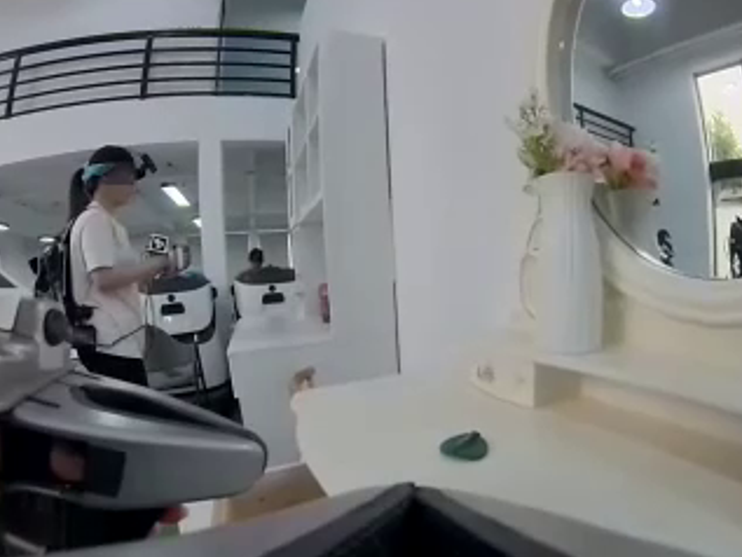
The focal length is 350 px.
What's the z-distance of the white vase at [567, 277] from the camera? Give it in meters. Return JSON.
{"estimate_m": 0.436}
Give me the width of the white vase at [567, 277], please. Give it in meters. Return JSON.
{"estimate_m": 0.080}
